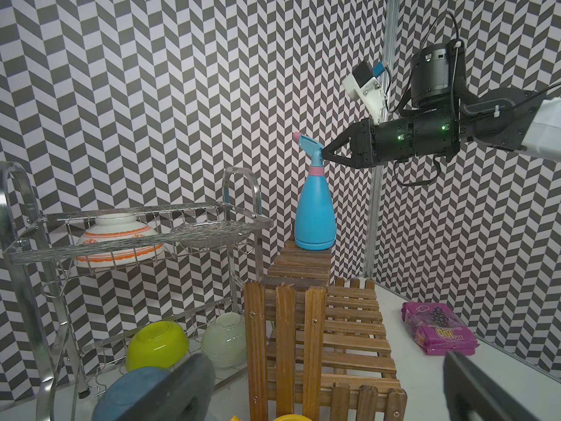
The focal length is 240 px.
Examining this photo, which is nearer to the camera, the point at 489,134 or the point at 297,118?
the point at 489,134

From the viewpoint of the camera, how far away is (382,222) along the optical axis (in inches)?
36.27

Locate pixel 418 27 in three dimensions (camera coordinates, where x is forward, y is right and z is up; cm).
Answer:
(73.6, 44.4, 54.8)

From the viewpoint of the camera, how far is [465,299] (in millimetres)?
671

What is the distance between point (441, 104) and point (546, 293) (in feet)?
1.969

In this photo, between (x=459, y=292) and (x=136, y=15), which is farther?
(x=459, y=292)

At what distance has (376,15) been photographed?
80.5 cm

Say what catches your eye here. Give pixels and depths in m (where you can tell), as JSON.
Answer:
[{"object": "blue spray bottle", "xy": [314, 214], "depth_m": 0.455}, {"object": "shelf rack", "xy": [326, 328]}]

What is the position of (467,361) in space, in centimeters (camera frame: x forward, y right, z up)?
(7.2, 6.5, -4.9)

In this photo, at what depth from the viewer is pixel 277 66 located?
25.96 inches

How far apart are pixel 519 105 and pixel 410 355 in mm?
518

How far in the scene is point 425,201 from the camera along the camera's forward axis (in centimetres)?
76.3

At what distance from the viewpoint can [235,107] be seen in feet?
2.055

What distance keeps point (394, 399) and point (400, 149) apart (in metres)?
0.320

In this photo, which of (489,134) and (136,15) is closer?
(489,134)

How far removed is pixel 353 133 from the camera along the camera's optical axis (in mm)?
351

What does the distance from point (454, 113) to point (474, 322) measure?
68.8 centimetres

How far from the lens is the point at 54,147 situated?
0.492 m
